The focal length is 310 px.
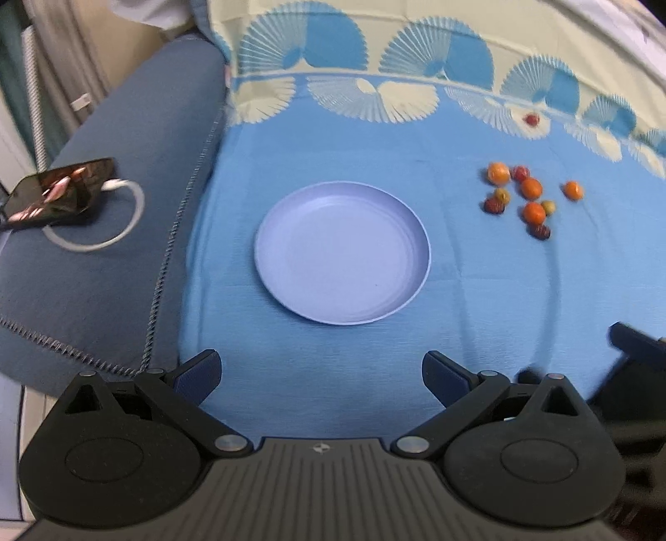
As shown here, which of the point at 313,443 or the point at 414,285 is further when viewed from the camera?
the point at 414,285

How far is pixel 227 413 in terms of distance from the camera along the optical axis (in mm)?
277

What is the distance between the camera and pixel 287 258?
14.02 inches

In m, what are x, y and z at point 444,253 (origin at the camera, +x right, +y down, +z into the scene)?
(0.150, -0.030, 0.366)

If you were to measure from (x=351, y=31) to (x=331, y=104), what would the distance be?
0.173m

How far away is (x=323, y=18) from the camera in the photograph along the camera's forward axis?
45.2 cm

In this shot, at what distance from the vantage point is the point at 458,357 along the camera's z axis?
29.9 cm

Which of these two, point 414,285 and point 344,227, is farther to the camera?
point 344,227

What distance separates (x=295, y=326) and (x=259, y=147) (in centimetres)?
32.2

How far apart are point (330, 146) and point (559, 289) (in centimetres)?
41.3

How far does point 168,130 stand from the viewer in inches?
13.05

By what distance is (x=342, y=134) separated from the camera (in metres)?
0.494

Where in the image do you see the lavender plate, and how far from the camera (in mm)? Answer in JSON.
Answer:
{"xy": [341, 251], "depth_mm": 364}

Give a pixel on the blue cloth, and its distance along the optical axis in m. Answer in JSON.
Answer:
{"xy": [374, 354], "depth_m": 0.306}

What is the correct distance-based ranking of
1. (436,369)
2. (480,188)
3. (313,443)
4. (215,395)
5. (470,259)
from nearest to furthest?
(313,443), (436,369), (215,395), (470,259), (480,188)

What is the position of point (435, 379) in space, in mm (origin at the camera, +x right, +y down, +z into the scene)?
(48, 44, 123)

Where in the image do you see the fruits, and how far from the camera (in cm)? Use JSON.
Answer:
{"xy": [531, 188], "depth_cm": 39.5}

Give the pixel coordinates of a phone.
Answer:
(58,192)

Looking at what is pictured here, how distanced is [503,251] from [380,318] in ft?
0.676

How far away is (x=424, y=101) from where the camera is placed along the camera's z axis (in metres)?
0.540

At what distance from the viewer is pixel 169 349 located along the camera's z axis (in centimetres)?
27.7
